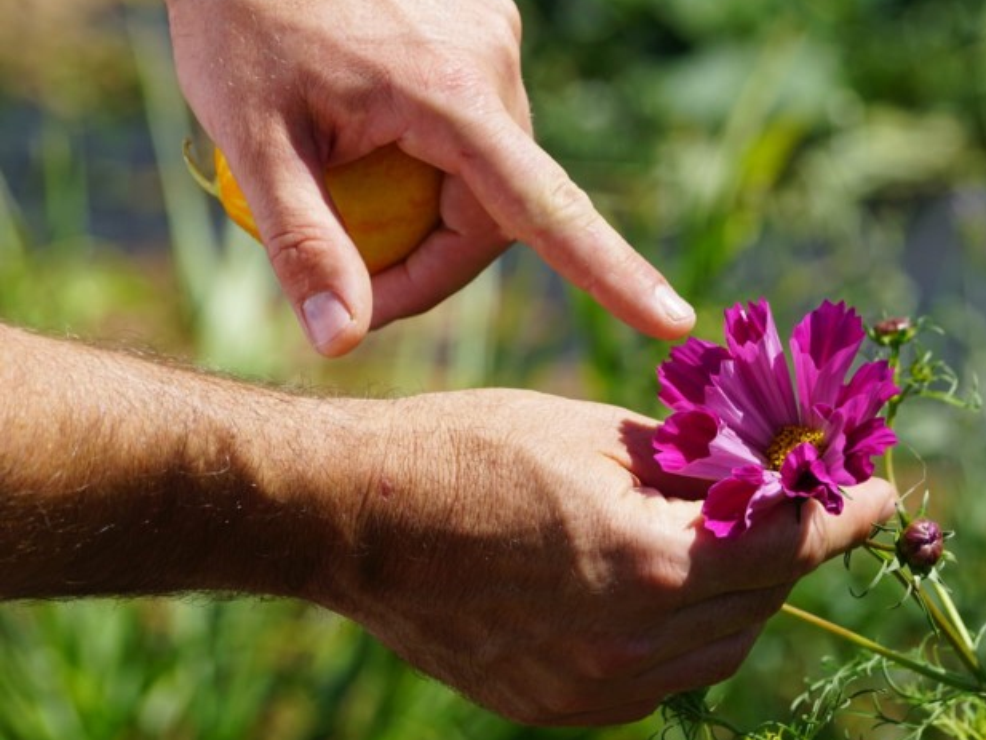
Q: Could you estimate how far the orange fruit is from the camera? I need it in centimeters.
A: 70.8
